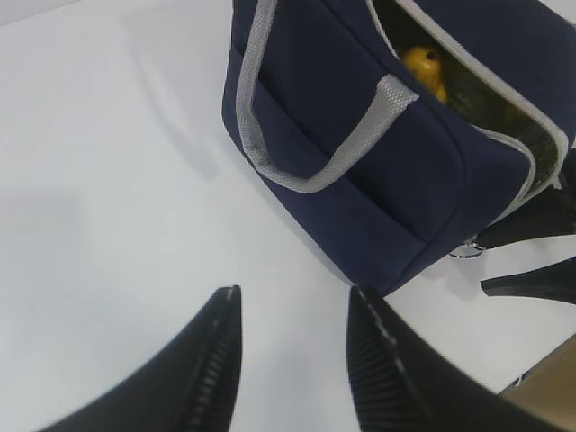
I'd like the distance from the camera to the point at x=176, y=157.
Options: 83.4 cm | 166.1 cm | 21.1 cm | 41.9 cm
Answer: 41.9 cm
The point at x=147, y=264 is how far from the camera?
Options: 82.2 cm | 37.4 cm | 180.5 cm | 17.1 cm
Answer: 37.4 cm
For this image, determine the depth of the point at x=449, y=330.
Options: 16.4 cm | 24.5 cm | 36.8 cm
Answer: 36.8 cm
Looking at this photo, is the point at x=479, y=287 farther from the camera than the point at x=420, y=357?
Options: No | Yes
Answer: Yes
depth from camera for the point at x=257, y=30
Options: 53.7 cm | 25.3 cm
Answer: 25.3 cm
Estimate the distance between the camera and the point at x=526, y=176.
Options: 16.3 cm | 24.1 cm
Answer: 24.1 cm
